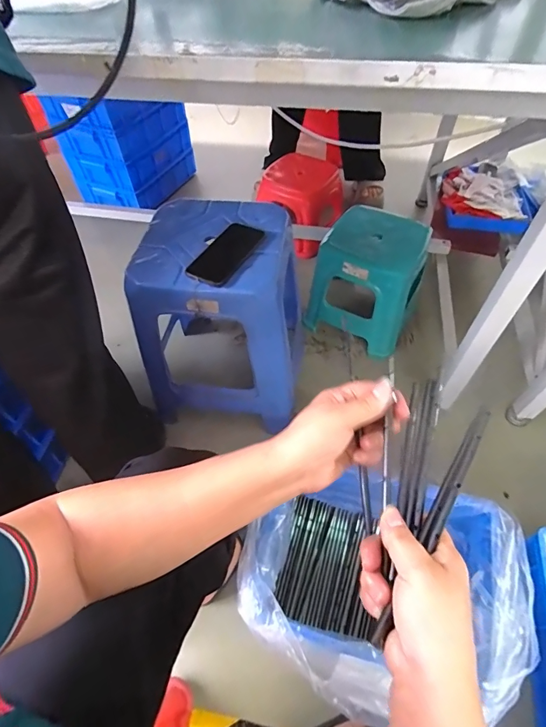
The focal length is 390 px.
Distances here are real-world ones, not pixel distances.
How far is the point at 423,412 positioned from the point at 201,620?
2.053 ft

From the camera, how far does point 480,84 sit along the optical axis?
1.146 ft

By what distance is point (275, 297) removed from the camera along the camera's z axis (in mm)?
696

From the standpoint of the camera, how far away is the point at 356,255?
957 mm

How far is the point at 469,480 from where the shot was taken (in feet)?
3.66

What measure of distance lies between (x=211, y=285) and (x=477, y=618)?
0.70 meters

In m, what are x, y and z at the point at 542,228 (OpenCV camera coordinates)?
(0.386, -0.193, 0.555)

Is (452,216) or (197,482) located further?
(452,216)

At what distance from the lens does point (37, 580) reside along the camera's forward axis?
0.922ft

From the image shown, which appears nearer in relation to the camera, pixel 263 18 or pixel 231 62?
pixel 231 62

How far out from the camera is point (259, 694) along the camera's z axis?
2.277ft

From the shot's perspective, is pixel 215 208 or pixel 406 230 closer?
pixel 215 208

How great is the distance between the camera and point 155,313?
712mm

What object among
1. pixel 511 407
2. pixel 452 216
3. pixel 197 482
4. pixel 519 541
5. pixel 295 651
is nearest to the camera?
pixel 197 482

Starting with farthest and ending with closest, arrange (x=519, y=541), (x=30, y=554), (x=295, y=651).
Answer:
(x=519, y=541), (x=295, y=651), (x=30, y=554)

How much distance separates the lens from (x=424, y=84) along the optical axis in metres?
0.35

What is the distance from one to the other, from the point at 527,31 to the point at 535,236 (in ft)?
1.17

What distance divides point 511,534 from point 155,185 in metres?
1.49

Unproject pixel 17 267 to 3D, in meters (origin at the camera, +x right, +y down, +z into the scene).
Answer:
(-0.236, -0.089, 0.358)

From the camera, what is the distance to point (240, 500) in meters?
0.33

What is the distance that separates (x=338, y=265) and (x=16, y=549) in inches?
35.02

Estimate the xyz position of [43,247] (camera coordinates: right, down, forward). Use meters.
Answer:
(-0.213, -0.108, 0.360)

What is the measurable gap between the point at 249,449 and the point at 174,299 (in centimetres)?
41.0
